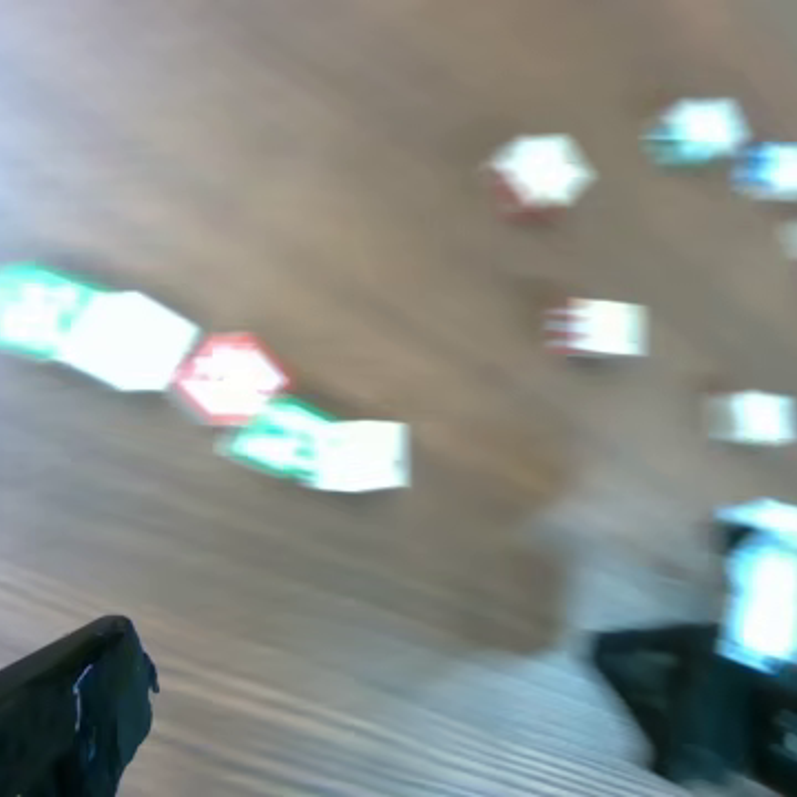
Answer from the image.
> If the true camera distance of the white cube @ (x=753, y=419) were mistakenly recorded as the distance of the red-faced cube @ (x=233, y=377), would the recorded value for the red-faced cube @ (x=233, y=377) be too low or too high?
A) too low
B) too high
B
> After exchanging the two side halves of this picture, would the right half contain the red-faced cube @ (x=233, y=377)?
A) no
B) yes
B
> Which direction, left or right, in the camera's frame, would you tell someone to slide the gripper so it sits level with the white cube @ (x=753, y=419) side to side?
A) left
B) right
B
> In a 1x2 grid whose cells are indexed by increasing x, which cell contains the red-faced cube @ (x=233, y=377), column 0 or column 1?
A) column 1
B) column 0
B
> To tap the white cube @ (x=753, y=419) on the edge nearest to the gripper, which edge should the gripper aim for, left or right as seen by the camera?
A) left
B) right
A
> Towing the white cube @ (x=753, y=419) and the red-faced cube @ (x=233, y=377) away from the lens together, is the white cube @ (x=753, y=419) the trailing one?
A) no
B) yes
A
